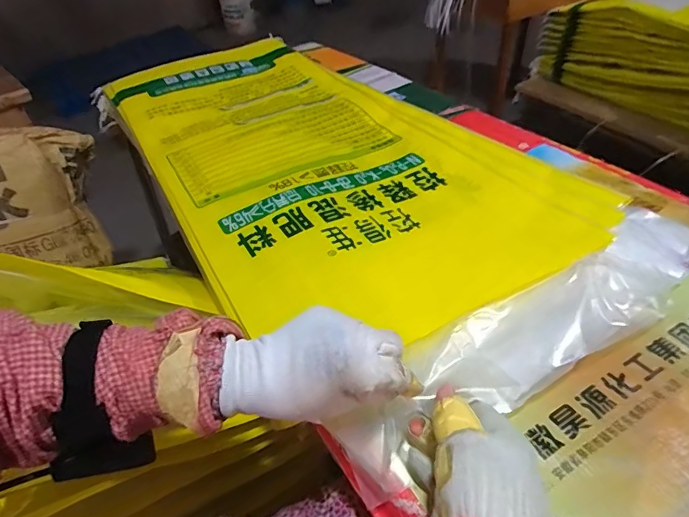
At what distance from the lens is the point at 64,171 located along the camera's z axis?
1.033 meters

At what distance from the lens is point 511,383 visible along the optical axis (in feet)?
1.222

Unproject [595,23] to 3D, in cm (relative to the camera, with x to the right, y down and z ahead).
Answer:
(89.0, -83.6, 167.4)

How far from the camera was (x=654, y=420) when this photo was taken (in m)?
0.366

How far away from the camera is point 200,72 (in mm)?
911

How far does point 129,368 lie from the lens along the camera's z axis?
28.8cm

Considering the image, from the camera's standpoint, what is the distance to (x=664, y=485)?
0.330 metres

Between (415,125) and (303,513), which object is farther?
(415,125)

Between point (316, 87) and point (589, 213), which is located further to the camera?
point (316, 87)

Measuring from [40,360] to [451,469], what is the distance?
262mm

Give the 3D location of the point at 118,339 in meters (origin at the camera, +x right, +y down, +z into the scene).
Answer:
(-0.155, 0.055, 0.300)

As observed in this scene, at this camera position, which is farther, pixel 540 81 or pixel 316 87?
pixel 540 81

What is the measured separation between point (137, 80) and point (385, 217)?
0.661 metres

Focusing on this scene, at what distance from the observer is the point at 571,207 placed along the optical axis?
1.737 ft

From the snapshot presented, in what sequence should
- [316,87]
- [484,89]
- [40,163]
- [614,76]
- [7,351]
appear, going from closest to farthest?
[7,351] → [316,87] → [40,163] → [614,76] → [484,89]

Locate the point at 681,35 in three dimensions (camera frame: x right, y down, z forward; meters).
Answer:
(1.036, -0.689, 1.469)

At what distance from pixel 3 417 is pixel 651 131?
188.1 cm

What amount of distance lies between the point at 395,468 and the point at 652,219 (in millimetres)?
391

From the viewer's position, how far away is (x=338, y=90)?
2.753 ft

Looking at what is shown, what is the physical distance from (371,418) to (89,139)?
3.507 ft

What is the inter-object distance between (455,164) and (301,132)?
25.6 centimetres

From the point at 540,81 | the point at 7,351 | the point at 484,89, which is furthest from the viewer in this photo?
the point at 484,89

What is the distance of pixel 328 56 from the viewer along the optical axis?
113.2 centimetres
